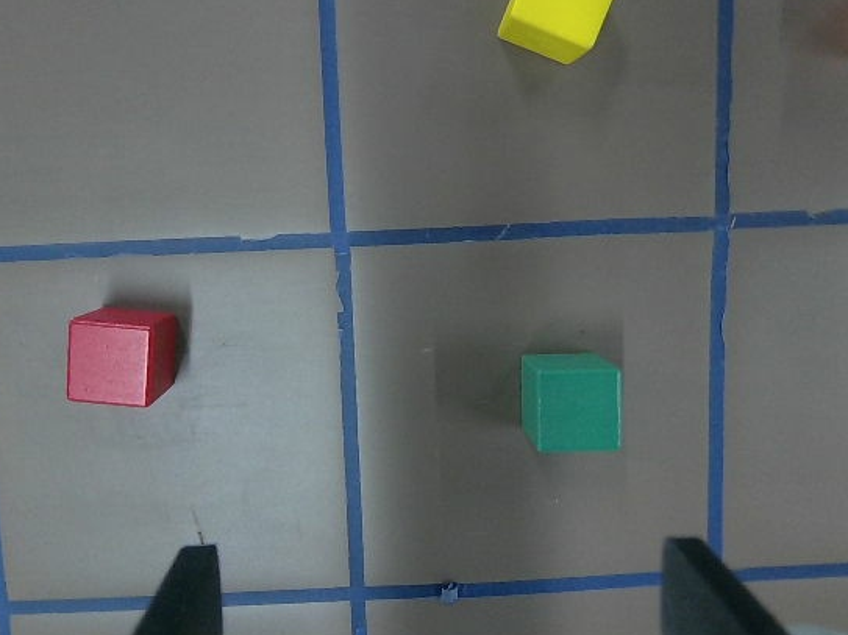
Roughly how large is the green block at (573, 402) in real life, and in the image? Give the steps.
Physical size ≈ 5.9 cm
Endpoints: (522, 402), (620, 402)
Apparent size = 620 - 522 = 98 px
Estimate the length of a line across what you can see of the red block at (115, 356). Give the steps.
Physical size ≈ 6.3 cm
Endpoints: (69, 353), (174, 360)
Apparent size = sqrt((174 - 69)^2 + (360 - 353)^2) = 105 px
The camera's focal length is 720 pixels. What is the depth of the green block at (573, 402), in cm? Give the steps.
Distance from the camera = focal length * physical size / apparent size = 720 * 5.9 / 98 = 43.3 cm
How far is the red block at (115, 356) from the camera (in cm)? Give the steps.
Distance from the camera = focal length * physical size / apparent size = 720 * 6.3 / 105 = 43.2 cm
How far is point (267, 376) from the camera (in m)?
0.472
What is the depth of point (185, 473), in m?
0.479
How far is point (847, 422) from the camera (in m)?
0.478
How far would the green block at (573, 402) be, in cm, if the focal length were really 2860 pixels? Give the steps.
Distance from the camera = focal length * physical size / apparent size = 2860 * 5.9 / 98 = 172.2 cm
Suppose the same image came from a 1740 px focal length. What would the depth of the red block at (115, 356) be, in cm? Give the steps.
Distance from the camera = focal length * physical size / apparent size = 1740 * 6.3 / 105 = 104.4 cm
